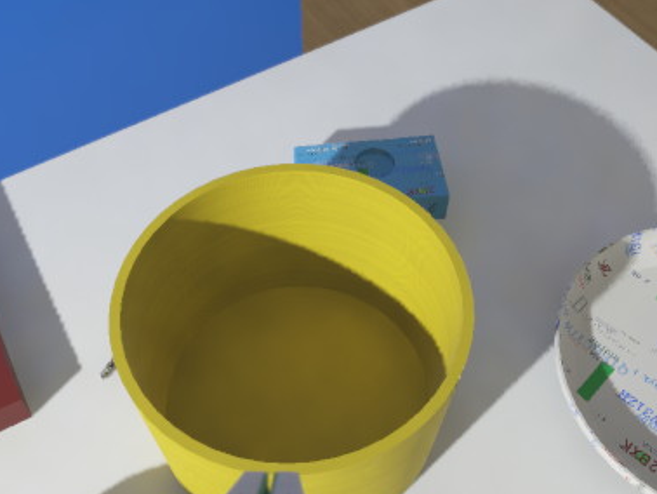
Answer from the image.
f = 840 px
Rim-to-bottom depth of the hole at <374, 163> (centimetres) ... 0.4
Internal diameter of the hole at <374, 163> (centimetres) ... 2.0
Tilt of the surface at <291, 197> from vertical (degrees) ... 3
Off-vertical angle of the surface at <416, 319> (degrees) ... 3
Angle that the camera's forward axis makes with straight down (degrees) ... 36
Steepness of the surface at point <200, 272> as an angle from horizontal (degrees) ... 87
